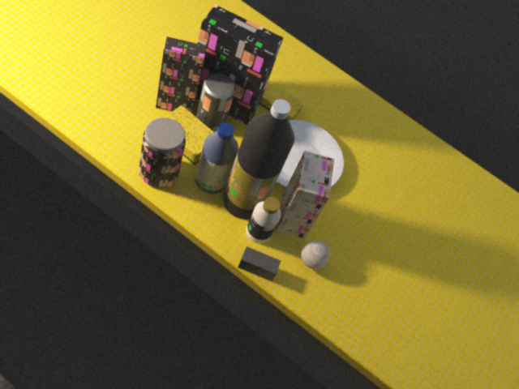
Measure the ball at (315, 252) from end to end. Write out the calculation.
Physical size ≈ 5.3 cm
Edges: (315, 241), (315, 268)
Size in the image = 268 - 241 = 27 px
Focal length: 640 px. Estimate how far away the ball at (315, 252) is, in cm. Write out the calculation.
Distance from the camera = focal length · physical size / size in the image = 640 · 5.3 / 27 = 125.6 cm
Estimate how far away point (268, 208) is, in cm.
118.4
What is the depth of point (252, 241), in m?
1.27
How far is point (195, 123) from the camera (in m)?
1.35
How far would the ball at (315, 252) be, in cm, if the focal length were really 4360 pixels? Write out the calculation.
Distance from the camera = focal length · physical size / size in the image = 4360 · 5.3 / 27 = 855.9 cm
